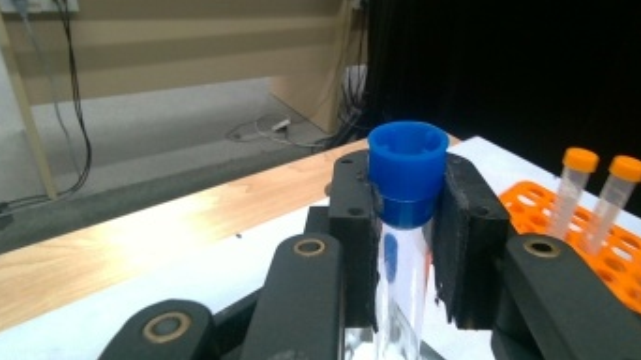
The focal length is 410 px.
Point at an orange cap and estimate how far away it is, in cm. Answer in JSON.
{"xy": [626, 167], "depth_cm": 29.5}
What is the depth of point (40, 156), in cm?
130.0
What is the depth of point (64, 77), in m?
1.20
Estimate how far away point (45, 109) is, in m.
1.27
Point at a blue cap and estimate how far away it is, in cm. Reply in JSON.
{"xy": [409, 143], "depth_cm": 10.6}
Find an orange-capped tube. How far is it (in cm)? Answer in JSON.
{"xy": [580, 160], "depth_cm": 29.8}
